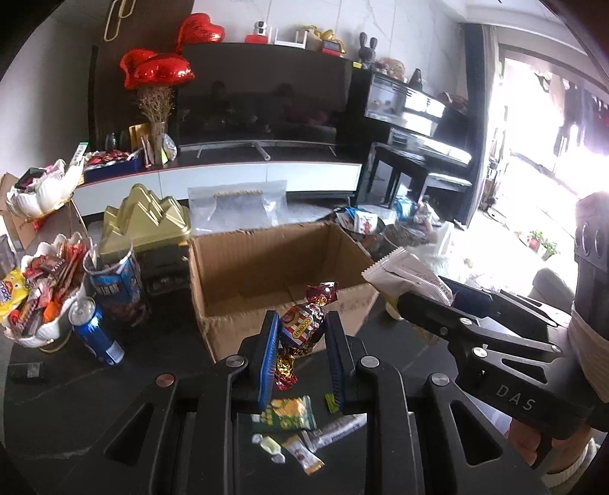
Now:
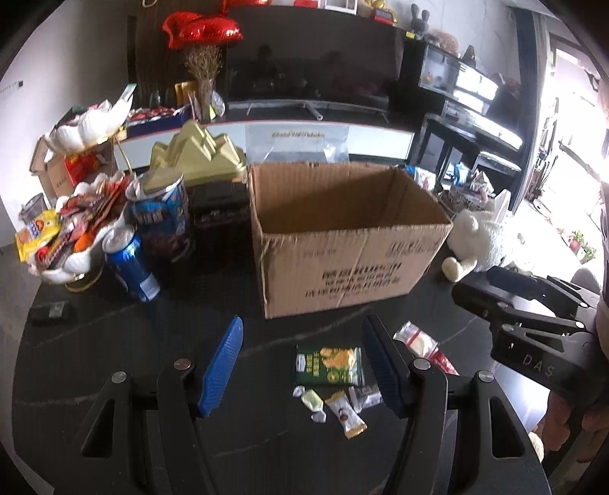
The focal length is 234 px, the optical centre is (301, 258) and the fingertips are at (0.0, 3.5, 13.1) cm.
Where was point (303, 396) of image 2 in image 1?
[261, 442]
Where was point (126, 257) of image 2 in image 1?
[91, 329]
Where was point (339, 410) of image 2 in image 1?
[295, 451]
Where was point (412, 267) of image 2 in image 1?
[348, 320]
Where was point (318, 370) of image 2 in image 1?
[271, 419]
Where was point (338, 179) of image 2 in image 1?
[274, 243]
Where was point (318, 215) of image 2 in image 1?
[260, 276]
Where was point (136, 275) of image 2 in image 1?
[101, 343]
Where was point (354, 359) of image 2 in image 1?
[304, 406]
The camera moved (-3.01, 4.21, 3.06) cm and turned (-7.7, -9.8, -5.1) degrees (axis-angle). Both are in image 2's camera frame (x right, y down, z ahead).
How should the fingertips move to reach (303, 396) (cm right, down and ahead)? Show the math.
Same point in image 1: (261, 442)
Lens distortion: too large to triangulate
Depth ≈ 23.4 cm
Right of the camera ≈ 0.1 cm
Down from the camera ≈ 15.6 cm
Offset = (right, down, depth) - fingertips = (0.1, 15.6, 23.4) - (0.0, 3.5, 13.1) = (0.1, 12.1, 10.3) cm
Between the fingers? no
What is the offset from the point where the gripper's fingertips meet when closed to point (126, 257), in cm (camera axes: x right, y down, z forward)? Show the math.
Same point in image 1: (91, 329)
Lens distortion: too large to triangulate
Depth ≈ 23.5 cm
Right of the camera ≈ -22.2 cm
Down from the camera ≈ -0.1 cm
Offset = (right, down, depth) - fingertips = (-22.2, -0.1, 23.5) - (0.0, 3.5, 13.1) = (-22.2, -3.6, 10.4) cm
Between the fingers? no
